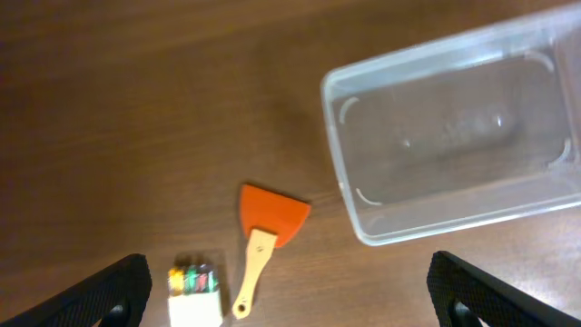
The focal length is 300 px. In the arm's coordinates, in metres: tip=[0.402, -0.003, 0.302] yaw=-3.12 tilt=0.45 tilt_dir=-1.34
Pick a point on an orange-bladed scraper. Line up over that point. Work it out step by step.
Orange-bladed scraper: at (273, 213)
Spot straight below the gripper: (312, 185)
Gap right in the picture ≈ -0.053 m
Gap up in the picture ≈ -0.039 m
Picture right, in the arm's axes = (cos(yaw), sin(yaw)) = (cos(-3.12), sin(-3.12)) = (-1.000, -0.022)
Picture up, in the arm's axes = (-sin(yaw), cos(yaw)) = (0.022, -1.000)
Move = gap right × picture right + gap up × picture up = -0.053 × (-1.000, -0.022) + (-0.039) × (0.022, -1.000) = (0.052, 0.040) m
New position = tip + move = (0.402, -0.003) + (0.052, 0.040) = (0.454, 0.037) m
Distance to move = √(0.052² + 0.040²) = 0.066 m
Lined up before moving (within 0.02 m)? 0.066 ≥ 0.02, so no
